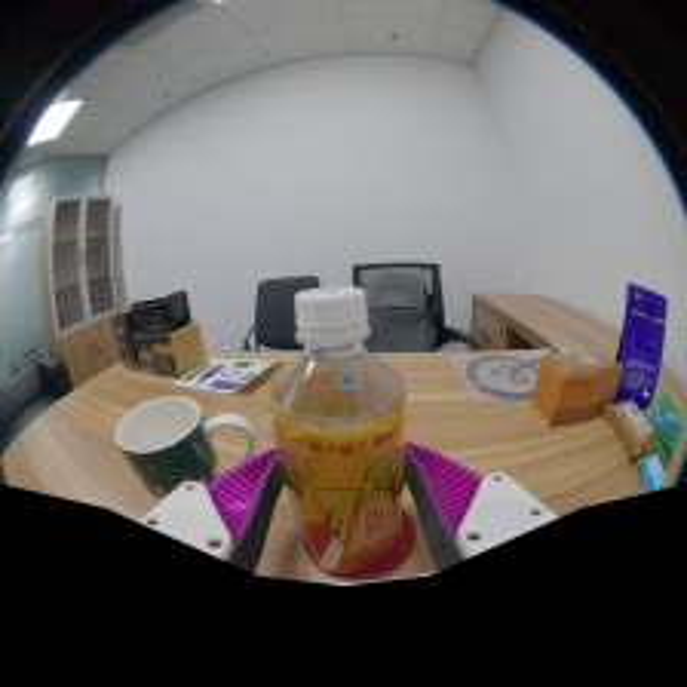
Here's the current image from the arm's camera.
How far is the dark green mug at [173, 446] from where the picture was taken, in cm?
~15.0 cm
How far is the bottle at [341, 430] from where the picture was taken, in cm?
~9.6 cm
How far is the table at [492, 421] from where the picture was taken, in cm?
~30.0 cm
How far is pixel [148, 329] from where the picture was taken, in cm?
~44.2 cm
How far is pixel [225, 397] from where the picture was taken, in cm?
~40.5 cm
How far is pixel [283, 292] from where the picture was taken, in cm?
~143.2 cm
